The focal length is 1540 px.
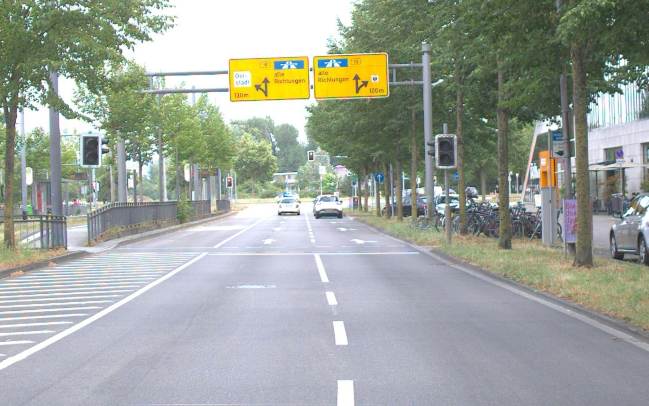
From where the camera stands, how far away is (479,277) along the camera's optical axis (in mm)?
28511

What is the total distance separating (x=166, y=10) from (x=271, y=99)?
2423cm

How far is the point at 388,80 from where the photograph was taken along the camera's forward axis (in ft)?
202

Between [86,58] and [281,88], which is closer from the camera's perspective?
[86,58]

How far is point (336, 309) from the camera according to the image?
809 inches

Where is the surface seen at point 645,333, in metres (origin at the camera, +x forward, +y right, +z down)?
(16.07, 3.34, 1.35)

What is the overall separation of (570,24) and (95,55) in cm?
1121

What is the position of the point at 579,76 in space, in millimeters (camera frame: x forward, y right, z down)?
(29994, 4948, -2448)

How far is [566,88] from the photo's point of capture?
111 feet

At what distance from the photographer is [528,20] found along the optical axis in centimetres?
3017

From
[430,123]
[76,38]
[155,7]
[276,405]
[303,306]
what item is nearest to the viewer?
[276,405]

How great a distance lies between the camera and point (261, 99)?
202ft

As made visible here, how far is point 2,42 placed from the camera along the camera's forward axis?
1353 inches

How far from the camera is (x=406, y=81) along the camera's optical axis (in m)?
67.6

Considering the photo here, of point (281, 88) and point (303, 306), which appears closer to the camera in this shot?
point (303, 306)

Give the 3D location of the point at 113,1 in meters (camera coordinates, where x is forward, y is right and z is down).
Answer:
(35.54, -4.87, -4.64)

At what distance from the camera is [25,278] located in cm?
2856

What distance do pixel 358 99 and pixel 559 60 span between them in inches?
1521

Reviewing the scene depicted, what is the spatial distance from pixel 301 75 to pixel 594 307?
42.7 meters

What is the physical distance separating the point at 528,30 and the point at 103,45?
10.1 metres

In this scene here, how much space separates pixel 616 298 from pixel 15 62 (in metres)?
19.0

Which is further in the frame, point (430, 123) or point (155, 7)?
point (430, 123)

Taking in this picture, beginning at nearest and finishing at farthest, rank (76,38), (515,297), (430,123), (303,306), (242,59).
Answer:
1. (303,306)
2. (515,297)
3. (76,38)
4. (242,59)
5. (430,123)
